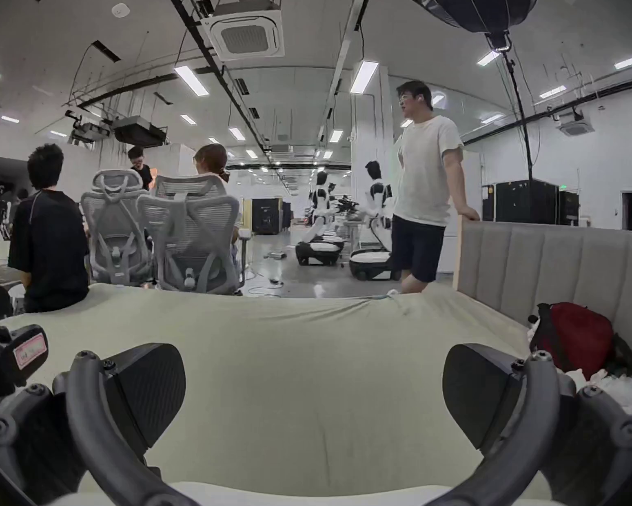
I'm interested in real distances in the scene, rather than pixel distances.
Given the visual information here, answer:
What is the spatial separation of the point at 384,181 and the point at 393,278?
1.252 m

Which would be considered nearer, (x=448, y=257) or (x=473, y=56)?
(x=448, y=257)

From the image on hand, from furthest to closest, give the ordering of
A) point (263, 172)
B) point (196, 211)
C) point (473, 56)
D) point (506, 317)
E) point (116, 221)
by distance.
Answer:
1. point (263, 172)
2. point (473, 56)
3. point (116, 221)
4. point (196, 211)
5. point (506, 317)

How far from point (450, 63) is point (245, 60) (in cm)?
536.1

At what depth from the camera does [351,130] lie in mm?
6167

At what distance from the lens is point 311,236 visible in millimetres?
3779

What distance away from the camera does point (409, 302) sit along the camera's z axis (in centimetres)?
93.4

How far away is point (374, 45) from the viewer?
12.446 ft

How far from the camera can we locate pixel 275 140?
26.235ft

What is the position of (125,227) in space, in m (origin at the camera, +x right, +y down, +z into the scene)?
(-1.271, -0.138, 1.199)

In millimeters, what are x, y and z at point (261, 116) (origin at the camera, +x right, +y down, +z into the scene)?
(-1898, -4653, 6896)

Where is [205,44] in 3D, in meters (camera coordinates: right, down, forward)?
(-1.886, -3.420, 2.495)

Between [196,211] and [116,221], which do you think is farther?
[116,221]

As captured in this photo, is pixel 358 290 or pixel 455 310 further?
pixel 358 290

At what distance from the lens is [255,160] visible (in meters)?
7.627

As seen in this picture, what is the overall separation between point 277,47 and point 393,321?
3.566 m

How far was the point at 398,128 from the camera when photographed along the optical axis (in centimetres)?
598.6

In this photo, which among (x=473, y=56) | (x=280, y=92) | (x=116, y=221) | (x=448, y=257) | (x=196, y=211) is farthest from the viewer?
(x=280, y=92)

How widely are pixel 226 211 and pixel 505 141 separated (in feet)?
24.989

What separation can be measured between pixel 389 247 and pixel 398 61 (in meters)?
5.076

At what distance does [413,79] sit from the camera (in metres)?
5.016

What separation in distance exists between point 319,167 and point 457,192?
7.004 m

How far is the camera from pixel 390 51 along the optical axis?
3929mm
